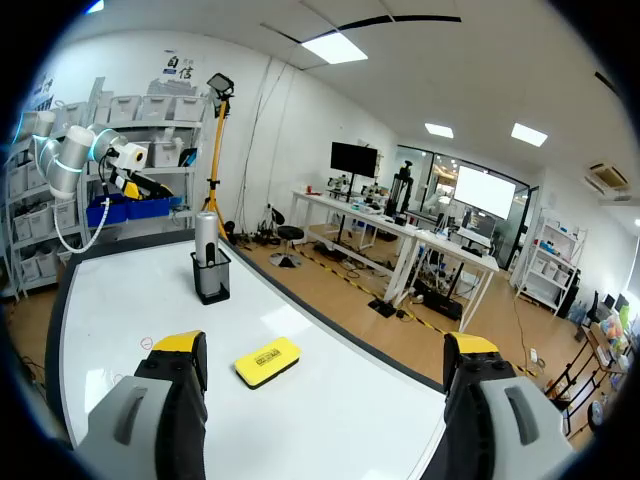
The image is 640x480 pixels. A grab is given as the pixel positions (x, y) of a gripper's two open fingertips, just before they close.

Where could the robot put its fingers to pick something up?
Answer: [[266, 342], [303, 371]]

